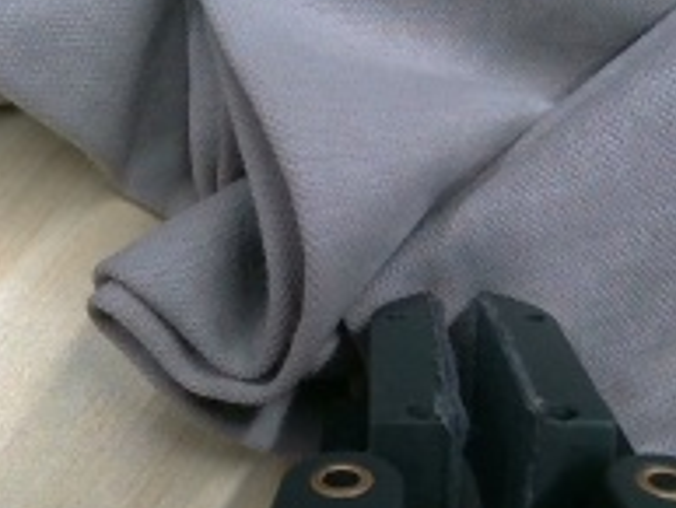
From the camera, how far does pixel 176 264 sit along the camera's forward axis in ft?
0.32

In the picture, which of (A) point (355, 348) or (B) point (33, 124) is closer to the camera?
(A) point (355, 348)

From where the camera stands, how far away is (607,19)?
0.11 meters

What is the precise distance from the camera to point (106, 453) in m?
0.11

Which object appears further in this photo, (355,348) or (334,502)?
(355,348)

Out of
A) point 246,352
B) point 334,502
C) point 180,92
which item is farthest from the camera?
point 180,92

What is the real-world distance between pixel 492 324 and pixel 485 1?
5.0cm

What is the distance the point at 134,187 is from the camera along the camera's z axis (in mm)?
110

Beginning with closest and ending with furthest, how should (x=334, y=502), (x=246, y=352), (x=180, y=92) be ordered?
(x=334, y=502) < (x=246, y=352) < (x=180, y=92)

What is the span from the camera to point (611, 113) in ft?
0.33

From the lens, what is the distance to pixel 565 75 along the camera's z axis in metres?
0.12

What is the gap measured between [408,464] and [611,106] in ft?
0.19

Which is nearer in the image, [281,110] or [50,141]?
[281,110]

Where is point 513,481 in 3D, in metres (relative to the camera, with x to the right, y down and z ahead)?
(0.018, 0.024, 0.076)

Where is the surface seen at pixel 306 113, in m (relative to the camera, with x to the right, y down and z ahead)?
(-0.004, -0.018, 0.100)

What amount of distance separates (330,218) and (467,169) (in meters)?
0.02

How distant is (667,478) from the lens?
68 mm

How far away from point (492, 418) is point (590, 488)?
1.6 centimetres

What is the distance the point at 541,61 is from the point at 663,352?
0.05 meters

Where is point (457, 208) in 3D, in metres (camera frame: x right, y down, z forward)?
(0.017, -0.006, 0.105)

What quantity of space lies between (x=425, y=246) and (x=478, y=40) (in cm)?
3.5

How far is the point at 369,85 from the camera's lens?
0.356ft

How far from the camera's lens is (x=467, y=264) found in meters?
0.10
